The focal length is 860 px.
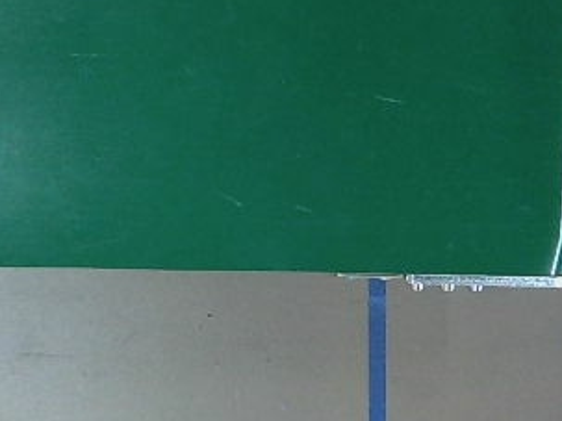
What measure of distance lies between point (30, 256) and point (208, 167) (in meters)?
0.093

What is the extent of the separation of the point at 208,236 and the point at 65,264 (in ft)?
0.223

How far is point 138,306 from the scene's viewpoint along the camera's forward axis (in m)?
0.471

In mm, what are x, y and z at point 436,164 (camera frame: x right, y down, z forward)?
(73, -22, 399)

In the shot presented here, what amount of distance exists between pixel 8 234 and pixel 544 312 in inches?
11.32

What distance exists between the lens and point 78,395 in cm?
47.8

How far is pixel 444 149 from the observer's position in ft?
1.305

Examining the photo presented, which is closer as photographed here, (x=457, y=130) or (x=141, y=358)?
(x=457, y=130)

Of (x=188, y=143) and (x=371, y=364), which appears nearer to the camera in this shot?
(x=188, y=143)

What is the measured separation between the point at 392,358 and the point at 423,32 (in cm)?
18.7

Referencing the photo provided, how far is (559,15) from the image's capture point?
0.389 meters

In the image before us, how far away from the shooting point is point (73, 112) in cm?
39.3

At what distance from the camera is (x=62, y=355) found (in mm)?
474

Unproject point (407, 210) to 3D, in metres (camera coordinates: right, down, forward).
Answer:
(0.059, 0.000, 0.401)

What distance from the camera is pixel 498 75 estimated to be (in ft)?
1.290

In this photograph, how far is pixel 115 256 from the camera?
1.319 ft

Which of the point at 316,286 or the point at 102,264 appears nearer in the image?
the point at 102,264

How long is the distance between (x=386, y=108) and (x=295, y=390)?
0.574 ft

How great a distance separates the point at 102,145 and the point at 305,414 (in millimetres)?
193

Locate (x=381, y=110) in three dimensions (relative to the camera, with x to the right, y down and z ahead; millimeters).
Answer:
(46, -46, 395)

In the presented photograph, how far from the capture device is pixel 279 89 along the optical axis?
0.393 metres
